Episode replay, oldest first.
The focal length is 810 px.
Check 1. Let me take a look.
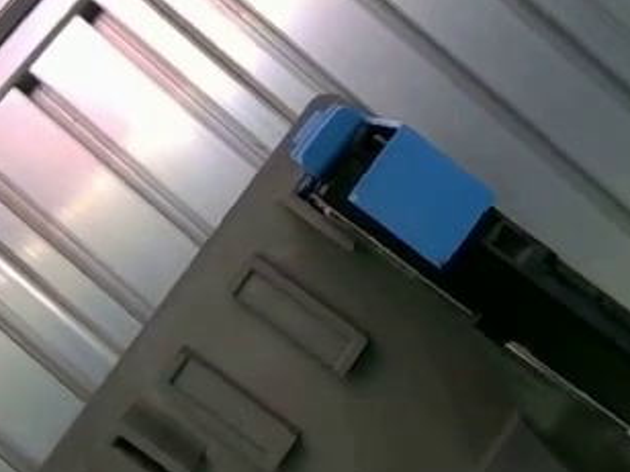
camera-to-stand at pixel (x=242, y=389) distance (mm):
329
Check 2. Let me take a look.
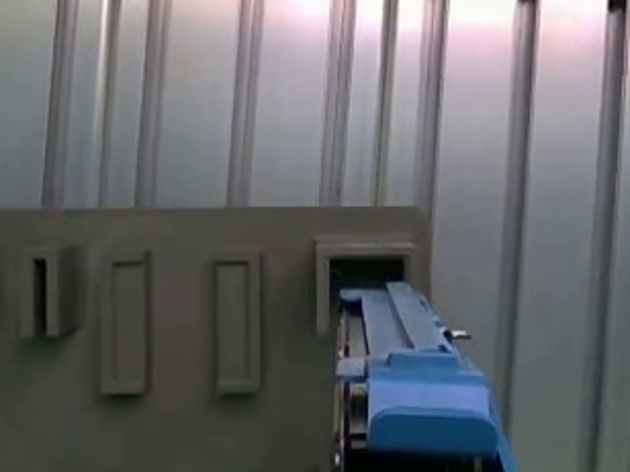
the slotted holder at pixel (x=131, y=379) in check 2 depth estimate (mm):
339
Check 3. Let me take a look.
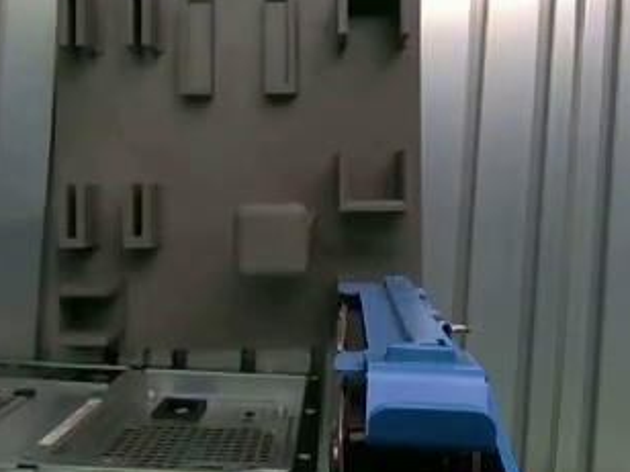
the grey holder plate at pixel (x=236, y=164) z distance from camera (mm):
460
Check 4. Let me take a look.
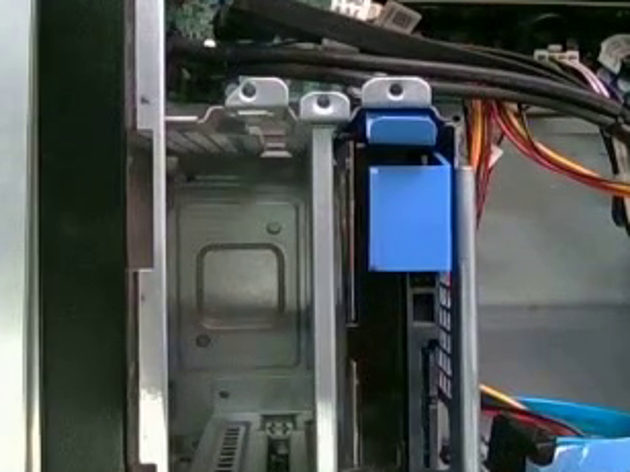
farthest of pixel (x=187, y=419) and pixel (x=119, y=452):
pixel (x=187, y=419)
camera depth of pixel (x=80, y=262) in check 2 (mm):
340
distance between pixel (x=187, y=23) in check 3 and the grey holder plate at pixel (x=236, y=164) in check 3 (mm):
83
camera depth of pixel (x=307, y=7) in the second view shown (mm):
345
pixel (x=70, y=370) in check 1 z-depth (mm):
340
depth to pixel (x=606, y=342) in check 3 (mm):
466
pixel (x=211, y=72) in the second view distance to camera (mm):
347
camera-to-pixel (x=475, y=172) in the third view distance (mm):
464
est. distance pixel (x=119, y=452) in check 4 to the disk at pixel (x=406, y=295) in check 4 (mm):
76
